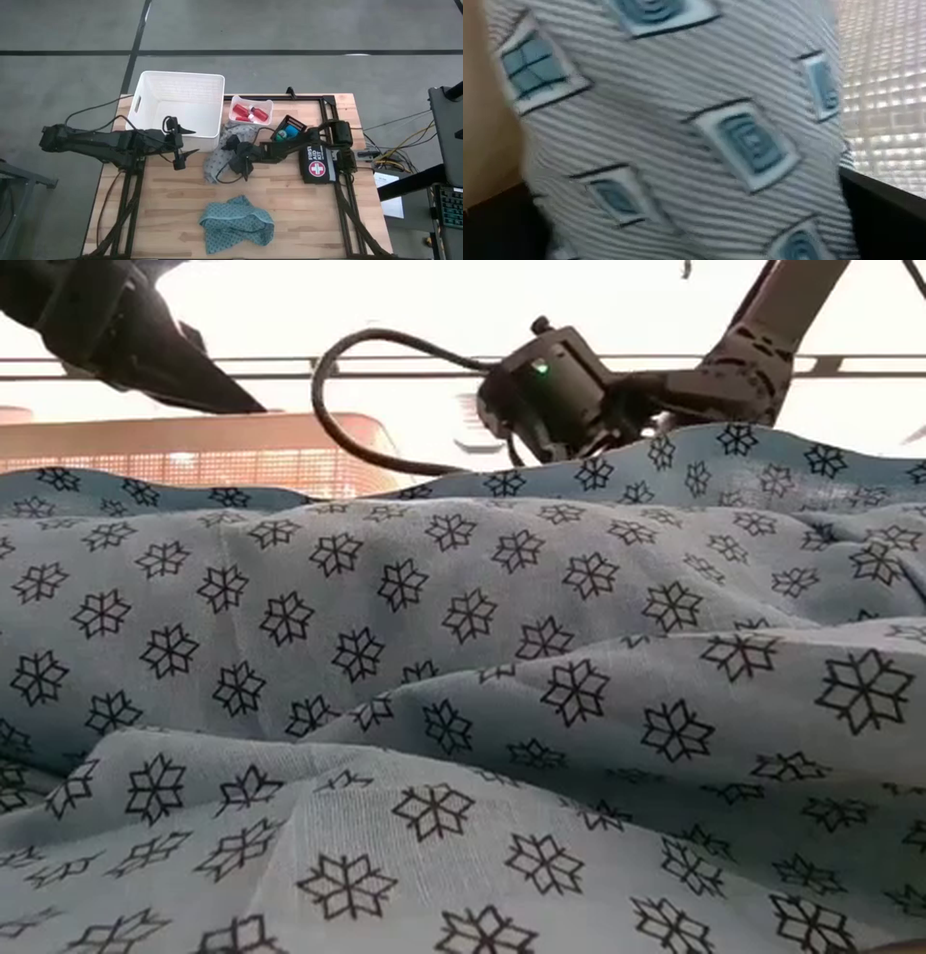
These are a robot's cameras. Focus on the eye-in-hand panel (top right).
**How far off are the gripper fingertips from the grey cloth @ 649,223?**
4.6 cm

